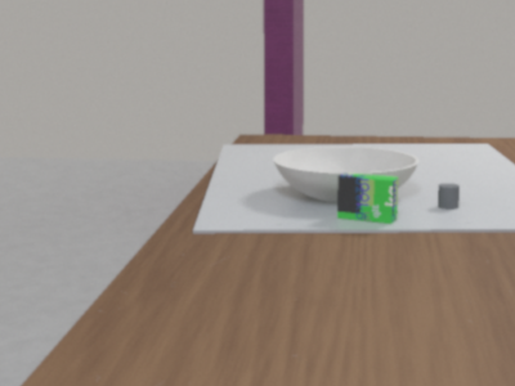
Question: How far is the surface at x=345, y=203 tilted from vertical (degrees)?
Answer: Approx. 0 deg.

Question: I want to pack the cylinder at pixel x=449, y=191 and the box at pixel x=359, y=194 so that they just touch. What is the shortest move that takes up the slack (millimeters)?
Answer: Approx. 63 mm.

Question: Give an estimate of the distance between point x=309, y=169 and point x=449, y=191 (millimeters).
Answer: Approx. 162 mm.

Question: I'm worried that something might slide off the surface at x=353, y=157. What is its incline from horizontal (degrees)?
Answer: Approx. 60 deg.

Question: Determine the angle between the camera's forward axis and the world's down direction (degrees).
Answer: Approx. 77 deg.

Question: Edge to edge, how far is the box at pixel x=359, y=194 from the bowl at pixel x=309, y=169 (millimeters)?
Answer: Approx. 8 mm.

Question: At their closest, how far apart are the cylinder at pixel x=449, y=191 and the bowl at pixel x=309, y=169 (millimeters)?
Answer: Approx. 28 mm.

